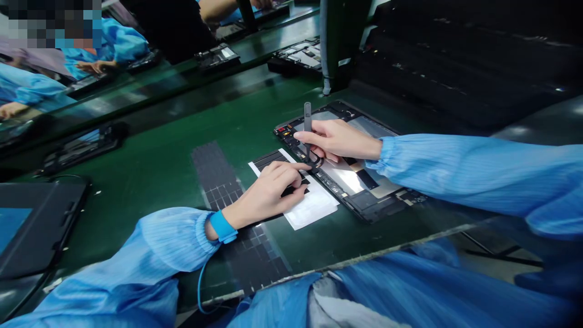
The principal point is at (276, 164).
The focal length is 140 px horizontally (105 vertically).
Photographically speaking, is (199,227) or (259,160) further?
(259,160)

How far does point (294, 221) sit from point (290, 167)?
0.099 meters

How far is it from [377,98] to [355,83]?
6.4 centimetres

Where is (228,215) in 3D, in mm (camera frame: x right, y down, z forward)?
(-64, 90, 189)

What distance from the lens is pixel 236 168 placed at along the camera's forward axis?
0.890 feet

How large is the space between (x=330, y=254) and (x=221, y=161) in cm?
26.2

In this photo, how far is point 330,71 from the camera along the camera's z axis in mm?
272

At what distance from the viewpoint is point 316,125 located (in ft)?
0.653

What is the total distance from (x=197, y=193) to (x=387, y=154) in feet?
0.969

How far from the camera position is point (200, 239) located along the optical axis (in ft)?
0.544

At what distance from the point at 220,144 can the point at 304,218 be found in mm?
257

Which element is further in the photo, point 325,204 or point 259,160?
point 259,160

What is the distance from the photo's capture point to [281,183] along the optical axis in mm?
170

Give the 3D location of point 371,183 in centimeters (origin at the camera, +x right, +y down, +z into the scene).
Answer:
(12.8, 3.3, 19.0)

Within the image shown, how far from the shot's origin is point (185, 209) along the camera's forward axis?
0.706 feet

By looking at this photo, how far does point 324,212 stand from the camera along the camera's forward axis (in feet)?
0.632

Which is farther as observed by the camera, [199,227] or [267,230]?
[267,230]

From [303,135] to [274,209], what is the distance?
5.34 inches

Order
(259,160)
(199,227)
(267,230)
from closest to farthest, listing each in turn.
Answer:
(199,227), (267,230), (259,160)

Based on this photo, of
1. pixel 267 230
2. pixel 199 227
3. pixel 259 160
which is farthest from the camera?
pixel 259 160

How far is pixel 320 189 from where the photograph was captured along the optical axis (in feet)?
0.693

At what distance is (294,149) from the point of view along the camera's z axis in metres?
0.246

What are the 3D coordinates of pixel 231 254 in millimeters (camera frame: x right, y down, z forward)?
(-61, 165, 195)
